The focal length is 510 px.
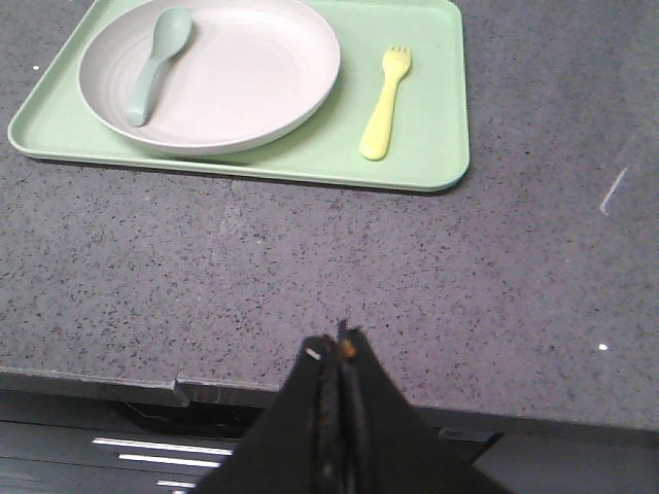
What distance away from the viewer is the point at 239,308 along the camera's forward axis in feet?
1.10

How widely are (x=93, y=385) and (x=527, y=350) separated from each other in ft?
0.88

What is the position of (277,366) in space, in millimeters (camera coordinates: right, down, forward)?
(-30, 81, 312)

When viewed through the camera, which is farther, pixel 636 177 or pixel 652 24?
pixel 652 24

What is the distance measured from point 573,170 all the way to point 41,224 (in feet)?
1.34

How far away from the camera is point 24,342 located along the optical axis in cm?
32.3

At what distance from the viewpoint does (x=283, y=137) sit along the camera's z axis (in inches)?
16.76

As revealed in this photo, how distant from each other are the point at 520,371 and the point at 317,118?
257 mm

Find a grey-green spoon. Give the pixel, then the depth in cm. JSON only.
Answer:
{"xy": [155, 63], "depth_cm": 46.6}

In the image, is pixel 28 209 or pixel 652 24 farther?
pixel 652 24

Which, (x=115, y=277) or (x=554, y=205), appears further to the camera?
(x=554, y=205)

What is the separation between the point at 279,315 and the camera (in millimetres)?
332

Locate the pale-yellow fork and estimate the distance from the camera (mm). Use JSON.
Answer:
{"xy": [385, 101], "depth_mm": 446}

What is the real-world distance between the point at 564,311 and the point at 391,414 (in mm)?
292

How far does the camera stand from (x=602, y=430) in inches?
11.50

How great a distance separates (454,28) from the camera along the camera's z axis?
51.1 centimetres

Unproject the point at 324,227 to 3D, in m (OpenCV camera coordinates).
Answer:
(-0.001, -0.005, 0.373)

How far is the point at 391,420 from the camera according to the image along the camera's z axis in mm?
78

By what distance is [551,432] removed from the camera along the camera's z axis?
0.30 metres
